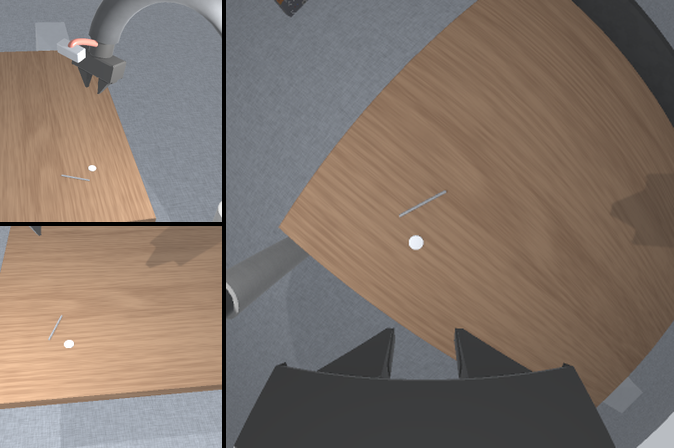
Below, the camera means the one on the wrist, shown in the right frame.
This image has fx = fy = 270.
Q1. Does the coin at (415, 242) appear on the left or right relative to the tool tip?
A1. Left

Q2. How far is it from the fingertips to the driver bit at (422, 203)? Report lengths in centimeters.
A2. 27 cm

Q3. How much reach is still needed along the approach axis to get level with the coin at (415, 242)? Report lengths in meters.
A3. 0.27 m

